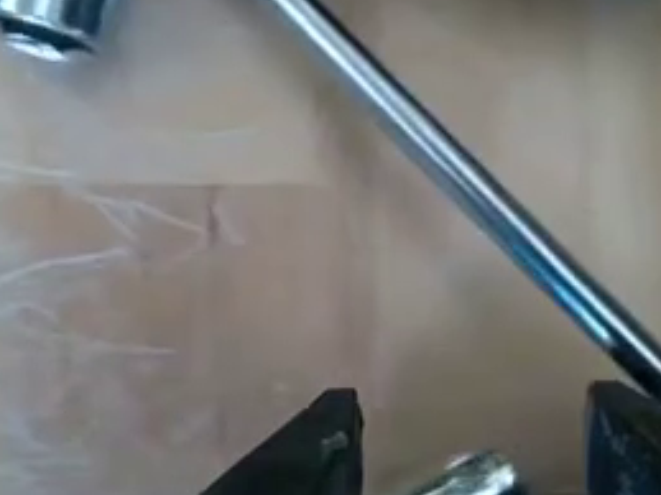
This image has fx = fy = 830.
Taking depth into account, pixel (47, 458) and pixel (412, 26) are 78 mm apart.
Taking depth into account, pixel (595, 52) and pixel (608, 312) are 42 mm apart.
Taking depth into account, pixel (504, 110) and pixel (236, 304) are 50 mm apart.
Looking through the camera, pixel (595, 52) is about 131 mm away.
From where the picture was taken, pixel (504, 110) is about 126 mm away.
Pixel (608, 312) sits 119 mm from the camera.
The distance from the camera to pixel (236, 304) is 115 mm.
The distance from the camera to pixel (307, 292) is 117 mm.
